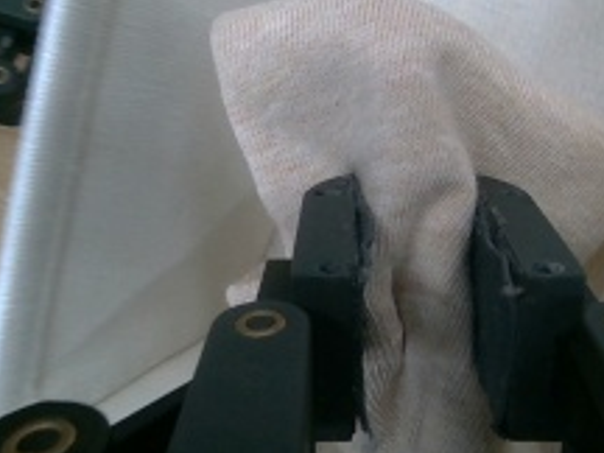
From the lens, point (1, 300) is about 0.107m away.
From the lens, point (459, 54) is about 0.093m away.
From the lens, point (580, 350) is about 0.070m away.
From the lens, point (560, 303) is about 0.073m away.
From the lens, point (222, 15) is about 0.104m away.
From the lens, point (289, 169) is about 0.111m away.
